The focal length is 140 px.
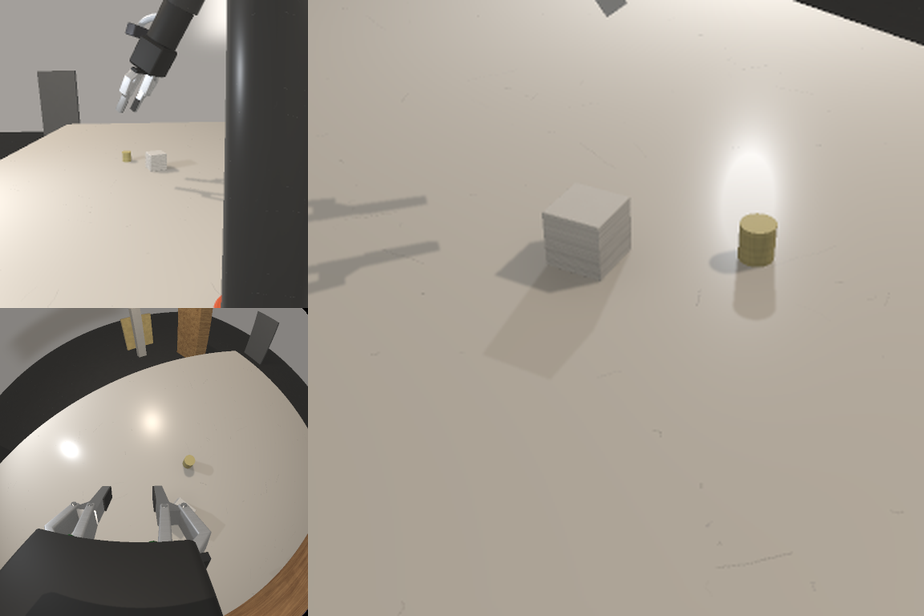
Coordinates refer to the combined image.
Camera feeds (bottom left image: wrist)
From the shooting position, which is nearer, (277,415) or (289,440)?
(289,440)

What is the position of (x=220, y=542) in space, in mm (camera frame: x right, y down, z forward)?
(150, 174, 244)

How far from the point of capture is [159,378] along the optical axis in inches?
15.32

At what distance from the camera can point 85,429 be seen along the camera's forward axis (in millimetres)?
340

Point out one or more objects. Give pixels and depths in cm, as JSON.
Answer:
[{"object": "cylinder", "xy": [188, 461], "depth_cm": 27.7}]

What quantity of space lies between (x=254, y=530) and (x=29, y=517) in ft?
1.99

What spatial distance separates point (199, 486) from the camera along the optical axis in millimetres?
285

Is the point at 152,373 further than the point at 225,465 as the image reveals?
Yes

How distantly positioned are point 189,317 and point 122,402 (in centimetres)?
163.4

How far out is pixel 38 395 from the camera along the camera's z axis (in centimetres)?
148.8

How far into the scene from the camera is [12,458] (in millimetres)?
329

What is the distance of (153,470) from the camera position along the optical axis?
0.30 metres

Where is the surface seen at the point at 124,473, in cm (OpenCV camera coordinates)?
(-6.4, 2.6, 29.9)

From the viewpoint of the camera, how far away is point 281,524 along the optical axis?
0.24m

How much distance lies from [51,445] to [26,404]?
2.37 m

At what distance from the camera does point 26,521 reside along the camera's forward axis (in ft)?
0.86

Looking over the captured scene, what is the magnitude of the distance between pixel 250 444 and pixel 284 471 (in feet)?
0.50

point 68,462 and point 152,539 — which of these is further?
point 68,462
